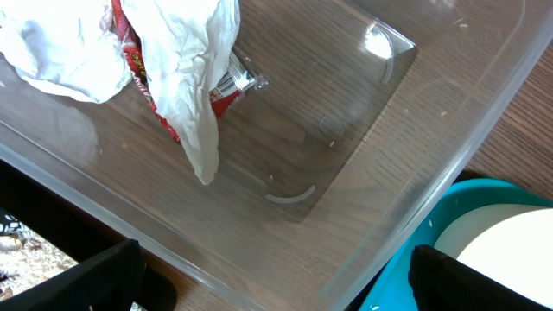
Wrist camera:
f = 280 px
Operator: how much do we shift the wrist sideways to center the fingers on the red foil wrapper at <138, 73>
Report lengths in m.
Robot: 0.086m left
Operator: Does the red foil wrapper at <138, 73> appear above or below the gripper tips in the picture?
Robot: above
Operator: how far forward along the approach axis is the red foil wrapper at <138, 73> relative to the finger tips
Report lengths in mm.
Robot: about 108mm
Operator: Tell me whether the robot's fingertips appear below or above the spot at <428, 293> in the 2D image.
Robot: above
